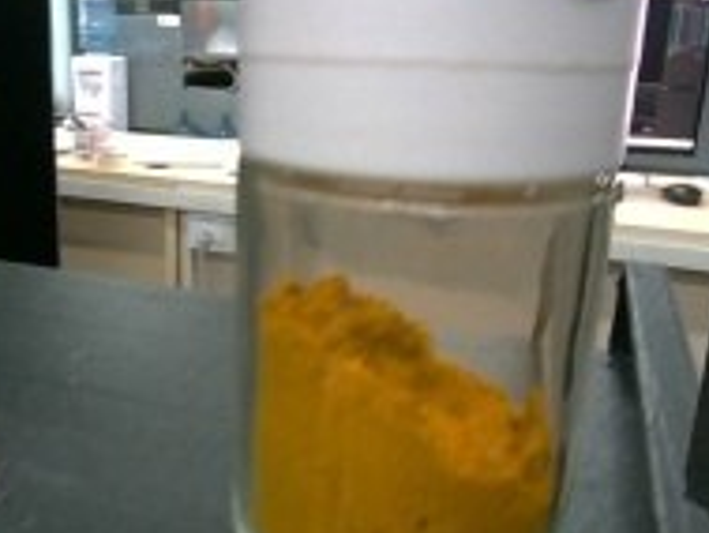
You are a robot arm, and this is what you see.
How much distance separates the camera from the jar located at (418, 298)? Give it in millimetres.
124mm
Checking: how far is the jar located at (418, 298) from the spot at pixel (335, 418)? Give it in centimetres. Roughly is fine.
2cm
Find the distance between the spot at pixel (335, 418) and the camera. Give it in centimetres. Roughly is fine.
13cm
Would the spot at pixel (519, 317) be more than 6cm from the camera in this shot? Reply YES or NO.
YES
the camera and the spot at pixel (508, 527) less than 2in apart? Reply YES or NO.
NO
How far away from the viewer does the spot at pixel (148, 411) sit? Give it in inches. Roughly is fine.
9in
